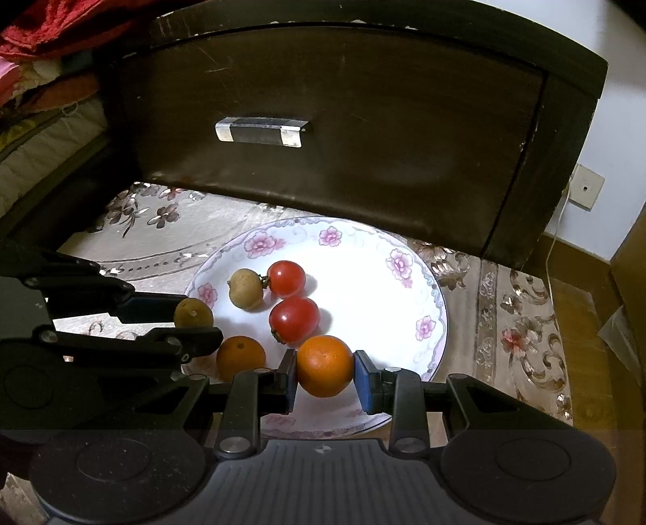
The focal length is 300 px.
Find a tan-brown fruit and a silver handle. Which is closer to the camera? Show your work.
Tan-brown fruit: at (246, 289), depth ~ 20.7 cm
Silver handle: at (261, 130), depth ~ 23.3 cm
Compare the depths: 20.7 < 23.3
Answer: tan-brown fruit
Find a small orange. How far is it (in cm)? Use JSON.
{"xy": [240, 358], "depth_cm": 16.7}
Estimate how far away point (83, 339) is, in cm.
8.3
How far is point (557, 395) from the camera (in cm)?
16.9
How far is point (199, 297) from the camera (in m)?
0.206
